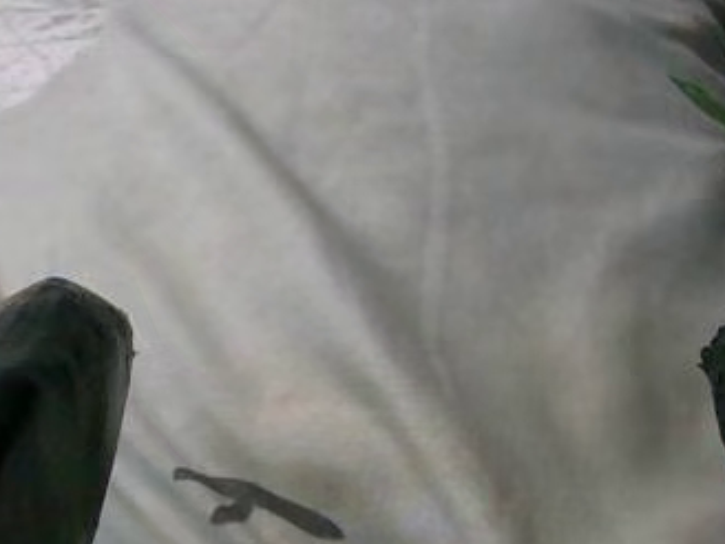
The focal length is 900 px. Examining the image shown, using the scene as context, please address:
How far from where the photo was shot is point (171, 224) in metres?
0.227

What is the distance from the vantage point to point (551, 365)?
0.188 meters

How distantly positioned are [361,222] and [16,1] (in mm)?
705

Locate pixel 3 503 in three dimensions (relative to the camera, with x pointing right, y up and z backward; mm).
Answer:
(-27, -17, -66)

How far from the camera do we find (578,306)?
0.206 metres

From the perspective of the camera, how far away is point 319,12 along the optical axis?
1.074 feet

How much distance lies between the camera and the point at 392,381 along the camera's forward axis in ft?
0.603

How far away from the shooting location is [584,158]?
0.871 ft

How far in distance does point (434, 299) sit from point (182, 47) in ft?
0.480

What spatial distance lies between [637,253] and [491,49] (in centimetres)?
12.1

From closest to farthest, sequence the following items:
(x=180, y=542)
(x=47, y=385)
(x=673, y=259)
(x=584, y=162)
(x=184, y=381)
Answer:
(x=47, y=385)
(x=180, y=542)
(x=184, y=381)
(x=673, y=259)
(x=584, y=162)

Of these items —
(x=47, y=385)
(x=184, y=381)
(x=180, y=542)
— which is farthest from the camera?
(x=184, y=381)

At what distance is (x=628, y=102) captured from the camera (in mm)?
302

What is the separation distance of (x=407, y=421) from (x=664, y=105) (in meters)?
0.183

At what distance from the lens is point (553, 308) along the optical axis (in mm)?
203

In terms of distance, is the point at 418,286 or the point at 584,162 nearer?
the point at 418,286

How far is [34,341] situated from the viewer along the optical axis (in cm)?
8.1

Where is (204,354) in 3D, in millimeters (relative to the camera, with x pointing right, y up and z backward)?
(-35, -18, -197)

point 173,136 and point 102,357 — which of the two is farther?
point 173,136

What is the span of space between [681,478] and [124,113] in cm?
18.3

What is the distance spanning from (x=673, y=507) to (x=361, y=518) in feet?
0.183

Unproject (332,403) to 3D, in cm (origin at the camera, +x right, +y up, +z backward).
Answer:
(-0.6, -2.7, -18.5)

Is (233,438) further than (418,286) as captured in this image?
No
